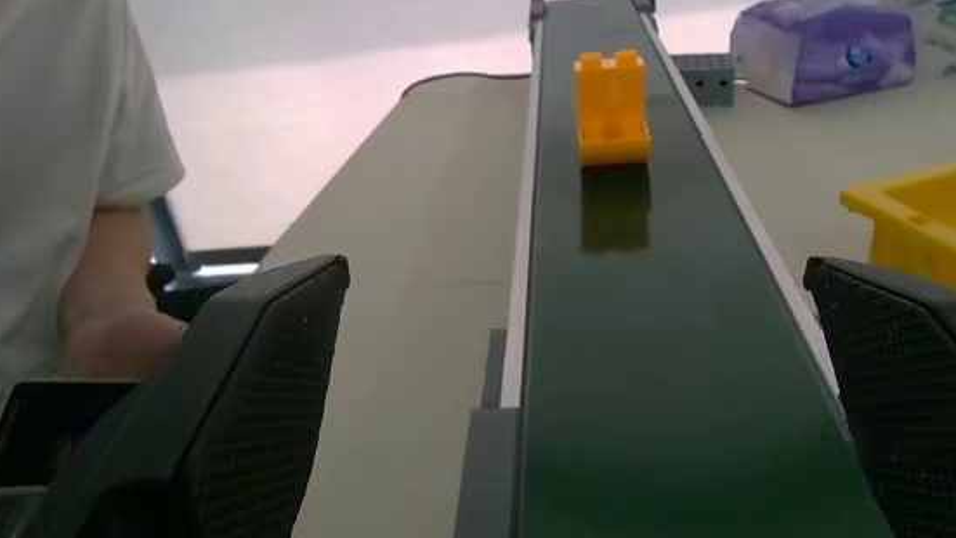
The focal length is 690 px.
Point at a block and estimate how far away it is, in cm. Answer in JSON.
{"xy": [613, 136], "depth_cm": 31.5}
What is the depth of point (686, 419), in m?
0.171
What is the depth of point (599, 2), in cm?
68.0
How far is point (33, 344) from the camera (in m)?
0.584
